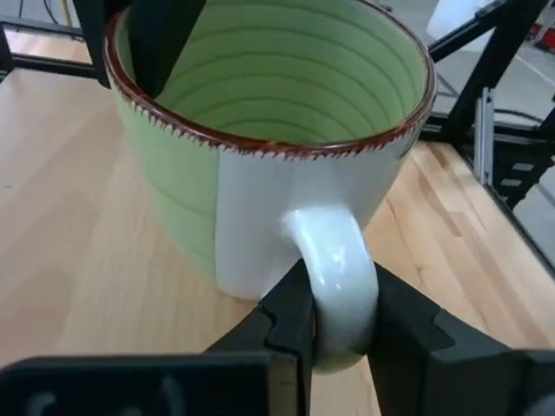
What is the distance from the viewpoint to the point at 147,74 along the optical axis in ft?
0.36

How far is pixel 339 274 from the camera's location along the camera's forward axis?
0.08m

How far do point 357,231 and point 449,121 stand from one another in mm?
717

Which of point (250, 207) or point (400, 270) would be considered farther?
point (400, 270)

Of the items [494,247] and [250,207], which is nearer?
[250,207]

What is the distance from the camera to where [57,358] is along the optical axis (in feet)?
0.12

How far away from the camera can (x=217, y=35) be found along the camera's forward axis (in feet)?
0.43

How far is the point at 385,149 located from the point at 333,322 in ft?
0.13

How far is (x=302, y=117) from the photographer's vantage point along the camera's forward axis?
0.515 ft

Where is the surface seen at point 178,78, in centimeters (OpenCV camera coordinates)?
(-3.3, -4.4, 12.9)

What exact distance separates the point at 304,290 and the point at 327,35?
9.6 centimetres

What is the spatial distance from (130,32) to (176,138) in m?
0.05

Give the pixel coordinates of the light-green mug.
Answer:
(274, 138)

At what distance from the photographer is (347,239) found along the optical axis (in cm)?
8.4

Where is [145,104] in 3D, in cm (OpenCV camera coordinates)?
(-2.9, -2.2, 8.3)

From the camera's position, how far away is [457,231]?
52.3 centimetres

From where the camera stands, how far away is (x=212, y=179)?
86mm
